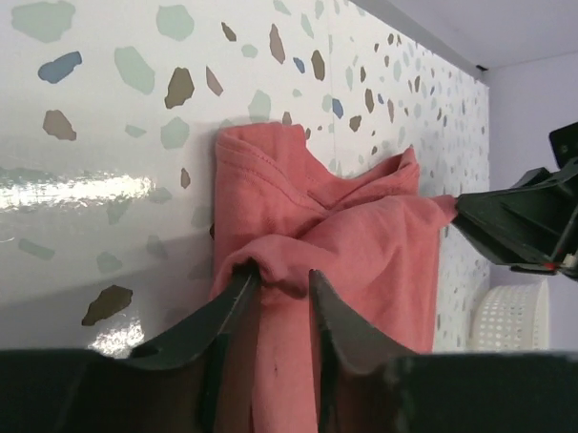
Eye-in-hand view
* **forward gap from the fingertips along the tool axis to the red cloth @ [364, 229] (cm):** 4.4
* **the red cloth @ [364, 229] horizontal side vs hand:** right
